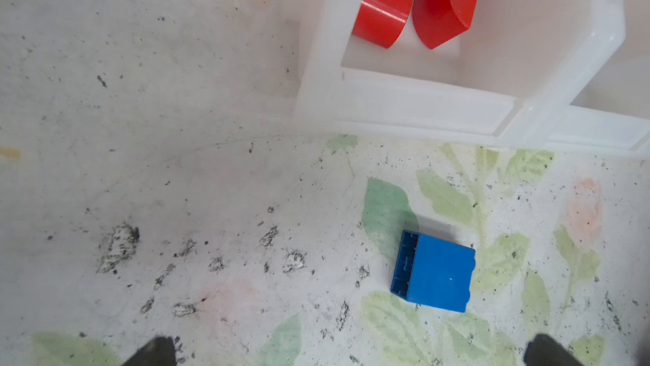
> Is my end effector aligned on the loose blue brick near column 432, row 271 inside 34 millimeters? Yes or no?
no
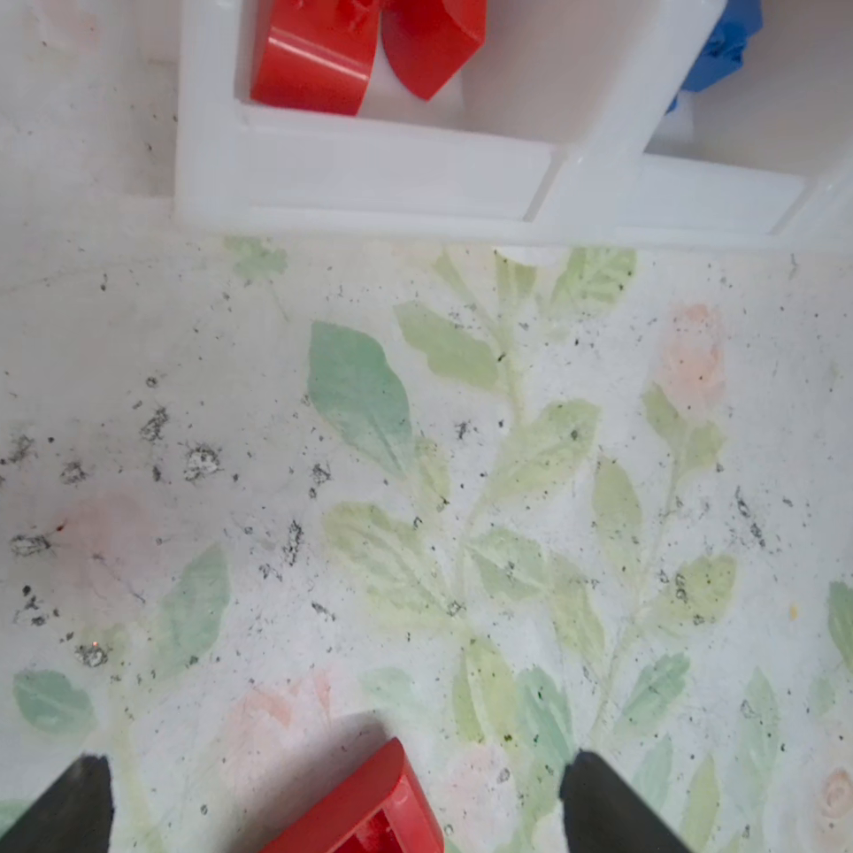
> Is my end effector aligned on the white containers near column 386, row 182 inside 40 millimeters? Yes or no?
no
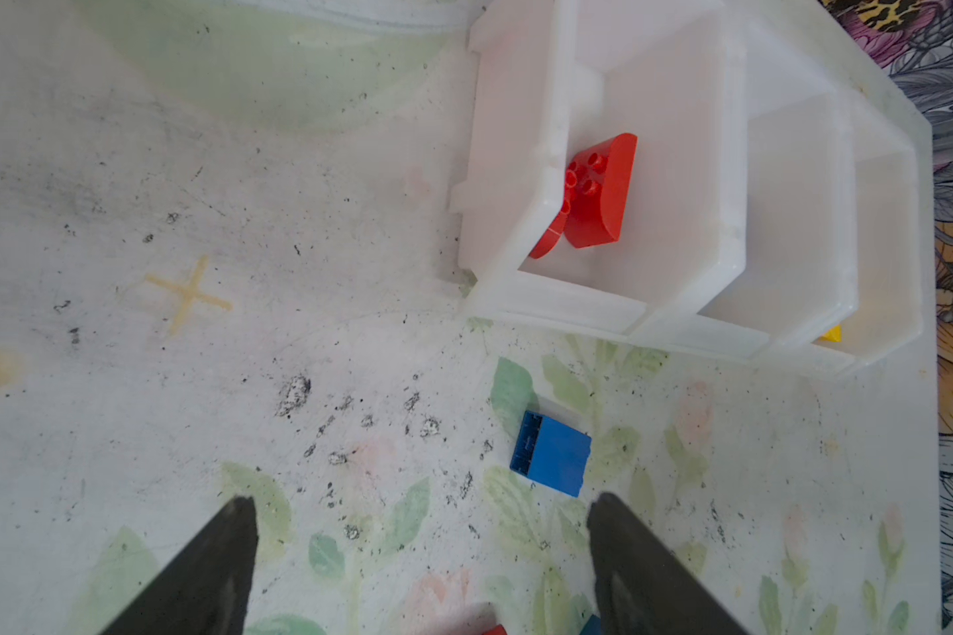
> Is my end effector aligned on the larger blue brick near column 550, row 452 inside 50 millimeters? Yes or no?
no
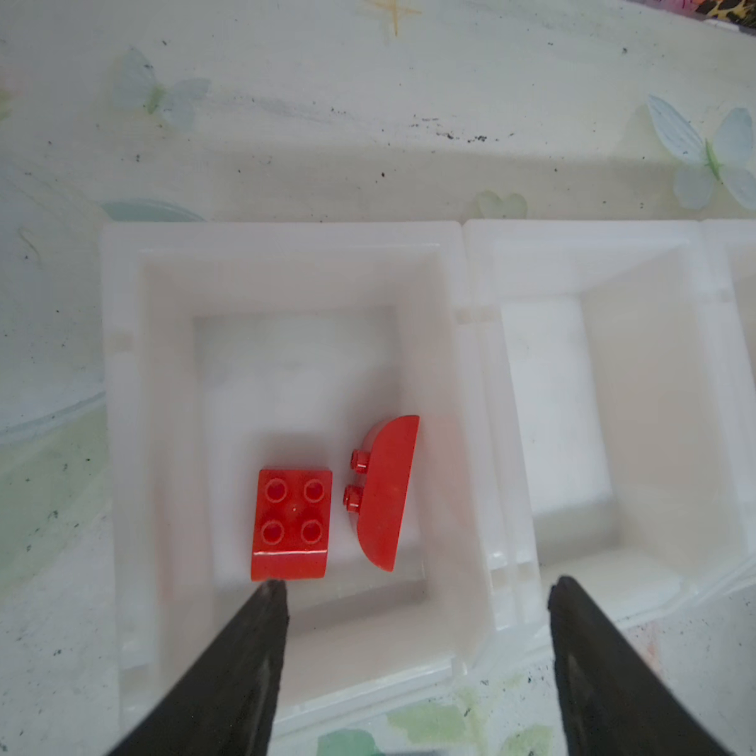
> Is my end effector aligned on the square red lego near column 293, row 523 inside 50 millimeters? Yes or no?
no
